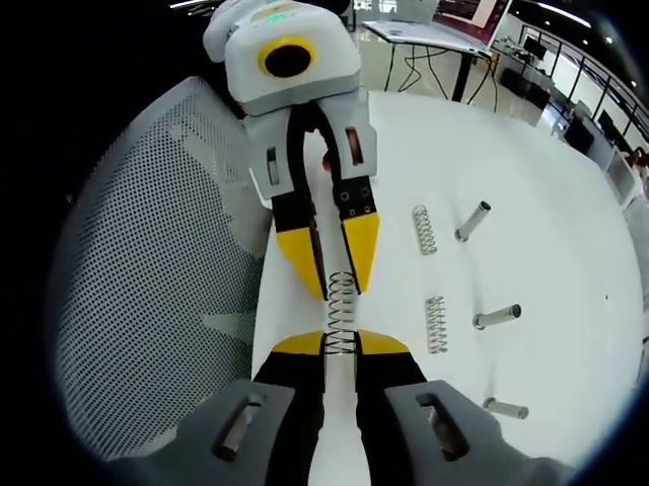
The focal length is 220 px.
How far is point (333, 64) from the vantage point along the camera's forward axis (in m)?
0.081

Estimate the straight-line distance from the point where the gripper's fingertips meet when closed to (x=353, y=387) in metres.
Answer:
0.065

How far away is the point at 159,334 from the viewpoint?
11.5cm

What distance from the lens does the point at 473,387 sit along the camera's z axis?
0.426ft

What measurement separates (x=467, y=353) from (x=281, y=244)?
0.609 ft

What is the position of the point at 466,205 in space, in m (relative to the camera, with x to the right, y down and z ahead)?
(0.164, -0.043, 0.224)

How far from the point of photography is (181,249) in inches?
5.80

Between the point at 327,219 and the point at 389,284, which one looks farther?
the point at 327,219

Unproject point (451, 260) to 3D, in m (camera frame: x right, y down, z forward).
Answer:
(0.120, 0.021, 0.193)

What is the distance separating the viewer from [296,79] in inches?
3.45

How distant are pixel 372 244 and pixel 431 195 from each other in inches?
6.22

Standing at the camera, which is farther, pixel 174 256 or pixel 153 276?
pixel 174 256

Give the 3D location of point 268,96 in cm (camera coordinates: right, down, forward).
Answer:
(-3.6, -8.0, 9.6)

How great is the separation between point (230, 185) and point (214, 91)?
0.375 ft

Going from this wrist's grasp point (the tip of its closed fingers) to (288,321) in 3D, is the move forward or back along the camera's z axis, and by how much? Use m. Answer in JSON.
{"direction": "forward", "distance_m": 0.055}

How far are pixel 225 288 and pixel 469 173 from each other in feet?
1.096

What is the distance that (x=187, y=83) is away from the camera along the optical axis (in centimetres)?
13.0

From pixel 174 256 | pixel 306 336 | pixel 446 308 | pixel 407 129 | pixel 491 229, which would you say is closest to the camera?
pixel 306 336

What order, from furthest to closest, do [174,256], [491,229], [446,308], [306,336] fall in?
[491,229] > [446,308] > [174,256] > [306,336]

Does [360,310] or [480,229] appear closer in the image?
[360,310]

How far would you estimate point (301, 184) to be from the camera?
0.128 meters

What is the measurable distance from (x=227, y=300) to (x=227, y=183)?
0.390 feet

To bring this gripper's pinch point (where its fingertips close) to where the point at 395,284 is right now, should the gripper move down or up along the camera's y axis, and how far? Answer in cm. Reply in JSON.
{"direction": "up", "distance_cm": 2.2}

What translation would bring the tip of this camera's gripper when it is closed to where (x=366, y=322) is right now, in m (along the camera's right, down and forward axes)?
(0.025, 0.009, 0.049)

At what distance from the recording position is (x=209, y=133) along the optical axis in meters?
0.173

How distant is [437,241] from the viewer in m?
0.205

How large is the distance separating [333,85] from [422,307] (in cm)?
18.4
